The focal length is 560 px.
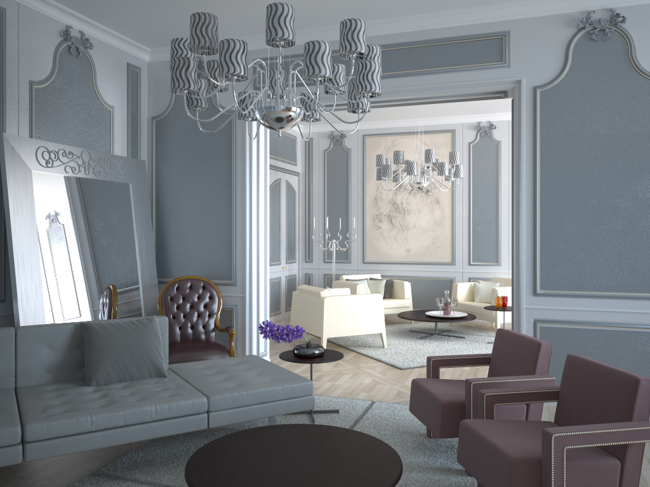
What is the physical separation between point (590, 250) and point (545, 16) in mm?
1623

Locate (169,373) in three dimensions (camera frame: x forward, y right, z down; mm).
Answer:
(3204, -883, 798)

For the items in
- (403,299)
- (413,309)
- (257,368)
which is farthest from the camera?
(413,309)

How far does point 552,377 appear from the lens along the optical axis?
9.05ft

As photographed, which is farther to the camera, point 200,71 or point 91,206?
point 200,71

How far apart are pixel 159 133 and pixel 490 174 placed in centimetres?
446

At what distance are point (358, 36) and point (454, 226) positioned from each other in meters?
5.57

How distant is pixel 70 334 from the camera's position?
307 cm

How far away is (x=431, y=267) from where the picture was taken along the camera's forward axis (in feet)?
25.3

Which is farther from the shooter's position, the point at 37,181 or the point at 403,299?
the point at 403,299

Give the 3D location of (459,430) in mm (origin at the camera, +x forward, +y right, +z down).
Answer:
(2440, 585, 853)

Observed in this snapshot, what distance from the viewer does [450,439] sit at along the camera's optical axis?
3.17 m

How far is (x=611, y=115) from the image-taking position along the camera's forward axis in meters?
3.72

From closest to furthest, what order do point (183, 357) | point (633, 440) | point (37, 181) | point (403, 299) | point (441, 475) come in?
1. point (633, 440)
2. point (441, 475)
3. point (37, 181)
4. point (183, 357)
5. point (403, 299)

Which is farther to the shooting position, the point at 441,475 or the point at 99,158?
the point at 99,158

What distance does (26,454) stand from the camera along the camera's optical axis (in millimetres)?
2344

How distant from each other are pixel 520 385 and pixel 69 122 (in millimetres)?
3438

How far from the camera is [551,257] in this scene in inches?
151

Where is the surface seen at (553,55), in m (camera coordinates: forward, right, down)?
(3.83, 1.56, -1.21)

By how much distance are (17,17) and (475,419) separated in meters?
3.63

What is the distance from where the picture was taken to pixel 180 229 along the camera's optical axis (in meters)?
4.79

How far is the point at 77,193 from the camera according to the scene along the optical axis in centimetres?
402

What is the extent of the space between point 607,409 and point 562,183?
1959 mm
